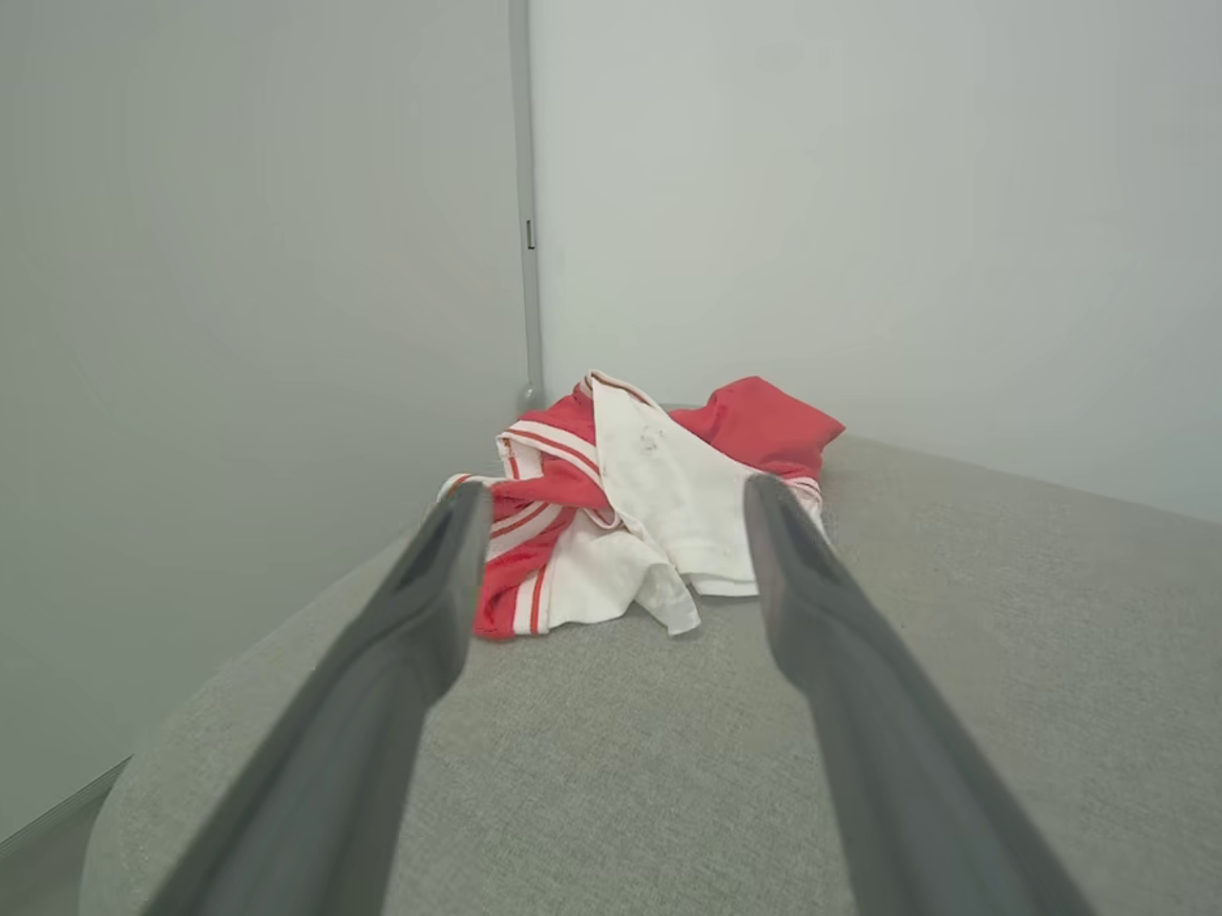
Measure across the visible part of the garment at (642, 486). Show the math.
Physical size ≈ 12.4 cm
Edges: (640, 390), (646, 608)
Apparent size = √((646 − 640)² + (608 − 390)²) = 218 px
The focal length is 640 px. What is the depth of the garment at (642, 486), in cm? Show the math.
Distance = focal length × physical size / apparent size = 640 × 12.4 / 218 = 36.4 cm
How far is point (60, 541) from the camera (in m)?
0.467
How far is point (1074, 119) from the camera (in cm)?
54.3
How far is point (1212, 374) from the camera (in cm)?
55.8
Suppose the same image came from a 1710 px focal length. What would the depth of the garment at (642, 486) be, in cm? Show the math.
Distance = focal length × physical size / apparent size = 1710 × 12.4 / 218 = 97.3 cm
